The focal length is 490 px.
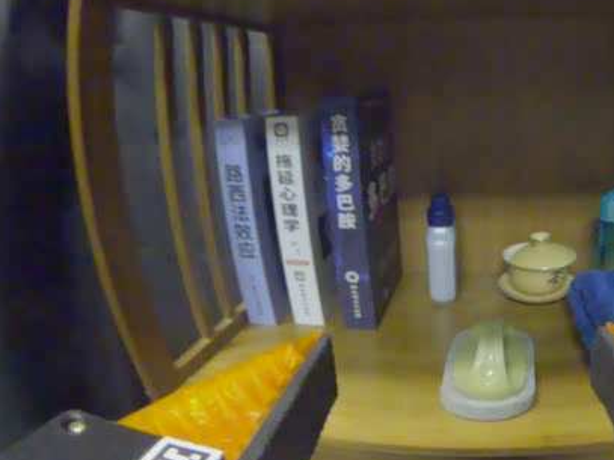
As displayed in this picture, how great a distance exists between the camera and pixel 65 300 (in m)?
0.710

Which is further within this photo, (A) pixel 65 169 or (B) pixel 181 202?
(A) pixel 65 169

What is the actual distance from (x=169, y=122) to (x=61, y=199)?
0.391 metres

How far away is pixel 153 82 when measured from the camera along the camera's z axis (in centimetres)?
72.6

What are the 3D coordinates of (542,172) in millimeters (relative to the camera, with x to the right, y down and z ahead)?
(280, -75, 539)

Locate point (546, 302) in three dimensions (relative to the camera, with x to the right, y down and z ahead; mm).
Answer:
(253, 99, 490)

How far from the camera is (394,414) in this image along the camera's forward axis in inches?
14.65

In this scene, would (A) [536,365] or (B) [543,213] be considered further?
(B) [543,213]

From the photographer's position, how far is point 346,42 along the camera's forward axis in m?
0.568

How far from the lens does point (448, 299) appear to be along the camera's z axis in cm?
54.3

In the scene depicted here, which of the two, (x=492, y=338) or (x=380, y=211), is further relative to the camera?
(x=380, y=211)

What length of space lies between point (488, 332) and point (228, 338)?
0.879 feet

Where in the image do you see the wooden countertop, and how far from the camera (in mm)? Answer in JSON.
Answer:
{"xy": [396, 389], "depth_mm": 403}

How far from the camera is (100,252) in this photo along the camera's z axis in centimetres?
34.6

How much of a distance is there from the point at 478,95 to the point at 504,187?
0.133 m

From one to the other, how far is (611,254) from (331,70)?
0.418 meters

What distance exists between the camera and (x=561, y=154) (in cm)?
52.4

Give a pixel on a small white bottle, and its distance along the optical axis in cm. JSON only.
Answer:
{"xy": [441, 248], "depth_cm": 52.0}

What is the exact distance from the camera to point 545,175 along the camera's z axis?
53.9 cm

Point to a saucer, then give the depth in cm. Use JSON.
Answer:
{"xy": [537, 294], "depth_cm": 48.8}
